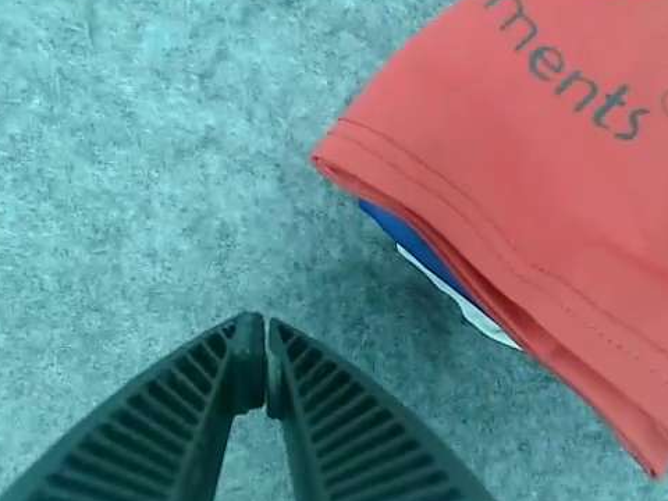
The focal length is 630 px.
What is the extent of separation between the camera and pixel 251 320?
13.5 cm

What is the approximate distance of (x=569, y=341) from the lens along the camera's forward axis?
0.560ft

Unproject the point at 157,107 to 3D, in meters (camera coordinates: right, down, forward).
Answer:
(-0.061, -0.049, 0.213)

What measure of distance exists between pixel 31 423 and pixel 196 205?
8.2 cm

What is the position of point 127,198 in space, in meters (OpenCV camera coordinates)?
(-0.068, -0.017, 0.203)

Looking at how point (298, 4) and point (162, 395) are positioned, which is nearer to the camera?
point (162, 395)

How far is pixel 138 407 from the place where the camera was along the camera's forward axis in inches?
4.06

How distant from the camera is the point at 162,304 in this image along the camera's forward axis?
19.8 centimetres

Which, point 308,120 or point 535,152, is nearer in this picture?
point 535,152

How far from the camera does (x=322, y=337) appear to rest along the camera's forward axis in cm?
20.8

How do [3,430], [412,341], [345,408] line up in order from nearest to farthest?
[345,408] → [3,430] → [412,341]

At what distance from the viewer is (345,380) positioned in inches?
4.47

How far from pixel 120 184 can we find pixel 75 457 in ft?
0.427

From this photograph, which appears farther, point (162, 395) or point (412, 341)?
point (412, 341)

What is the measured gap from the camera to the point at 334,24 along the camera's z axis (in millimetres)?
240

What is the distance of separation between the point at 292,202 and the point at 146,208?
0.049 metres

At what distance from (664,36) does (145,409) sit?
205 mm

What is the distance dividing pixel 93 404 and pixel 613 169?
0.174 m

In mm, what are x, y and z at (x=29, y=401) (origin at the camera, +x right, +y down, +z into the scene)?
(-88, 44, 181)

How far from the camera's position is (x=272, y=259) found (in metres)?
0.210

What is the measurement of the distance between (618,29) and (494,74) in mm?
49

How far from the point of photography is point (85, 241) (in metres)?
0.196

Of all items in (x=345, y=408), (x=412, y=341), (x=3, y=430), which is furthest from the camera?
(x=412, y=341)
